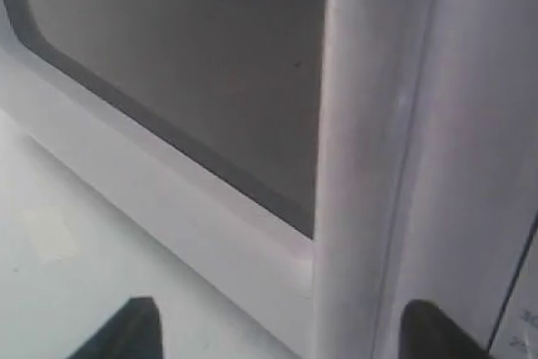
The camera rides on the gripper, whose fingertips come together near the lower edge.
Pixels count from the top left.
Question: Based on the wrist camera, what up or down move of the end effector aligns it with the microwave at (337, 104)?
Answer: Up 42 millimeters.

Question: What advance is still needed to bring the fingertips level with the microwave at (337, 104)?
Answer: About 26 millimeters.

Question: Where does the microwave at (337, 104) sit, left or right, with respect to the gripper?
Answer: Right.

